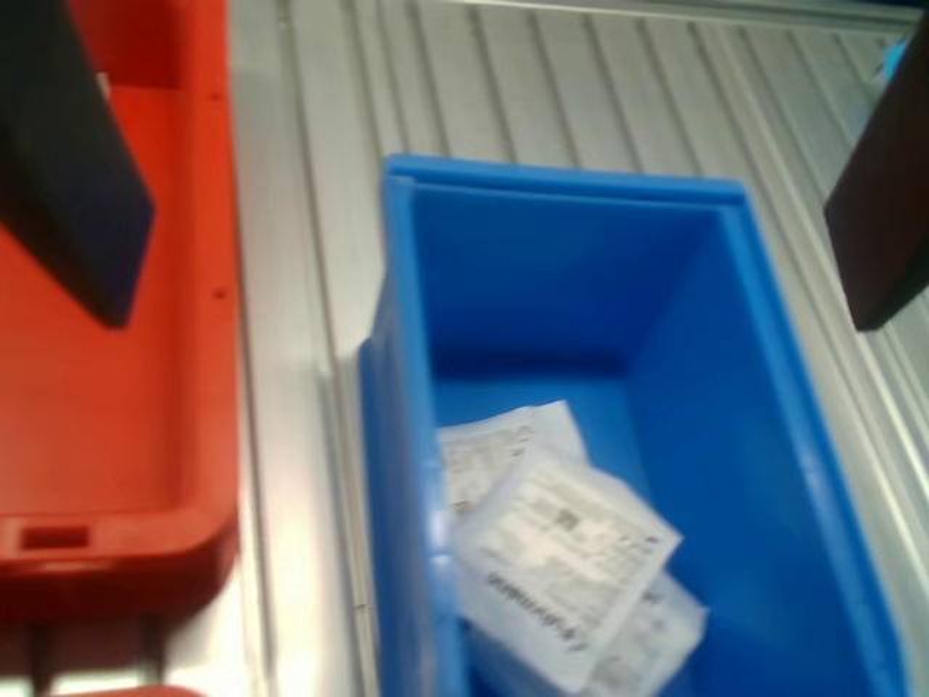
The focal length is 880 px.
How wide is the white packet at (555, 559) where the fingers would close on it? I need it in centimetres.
roughly 6.9 centimeters
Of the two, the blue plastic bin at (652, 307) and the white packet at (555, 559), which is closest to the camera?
the white packet
